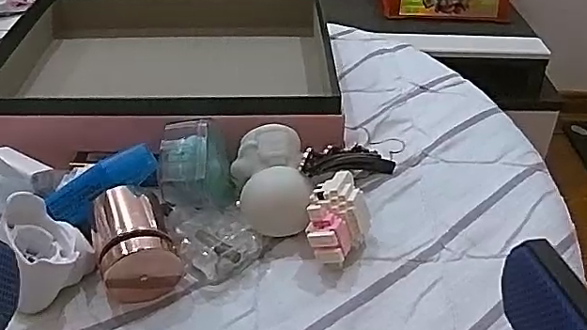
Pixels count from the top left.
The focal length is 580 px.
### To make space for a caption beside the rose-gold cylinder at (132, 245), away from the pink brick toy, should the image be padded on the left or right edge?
Left.

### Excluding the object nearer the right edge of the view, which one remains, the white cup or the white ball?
The white cup.

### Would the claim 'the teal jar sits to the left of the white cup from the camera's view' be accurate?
No.

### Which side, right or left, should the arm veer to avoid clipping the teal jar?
Right.

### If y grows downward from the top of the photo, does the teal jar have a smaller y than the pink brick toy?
Yes.

